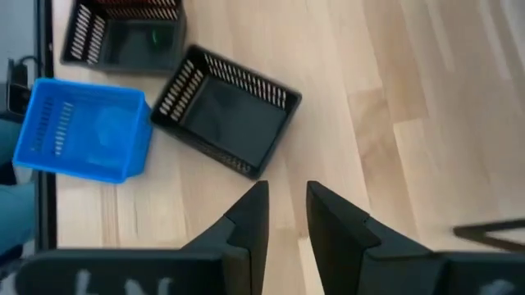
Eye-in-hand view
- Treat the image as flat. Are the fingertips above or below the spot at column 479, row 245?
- Above.
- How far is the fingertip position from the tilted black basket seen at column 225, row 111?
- 0.27m.
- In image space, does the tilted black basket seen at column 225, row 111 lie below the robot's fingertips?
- No.
